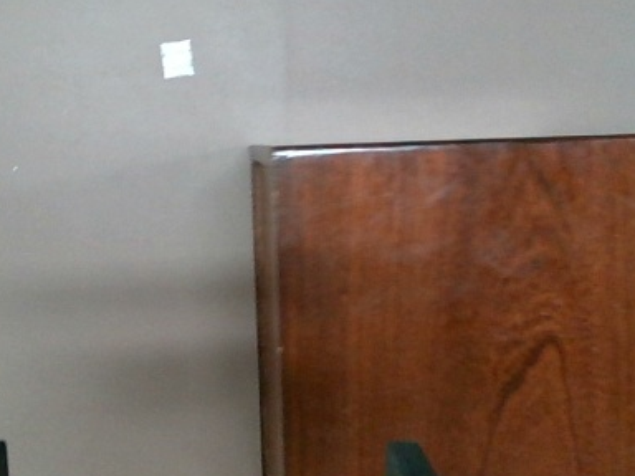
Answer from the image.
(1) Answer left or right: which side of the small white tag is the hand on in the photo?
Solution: right
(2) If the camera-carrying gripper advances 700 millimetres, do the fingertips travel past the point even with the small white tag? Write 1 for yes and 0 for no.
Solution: 1
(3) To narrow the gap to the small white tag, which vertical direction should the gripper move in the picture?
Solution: up
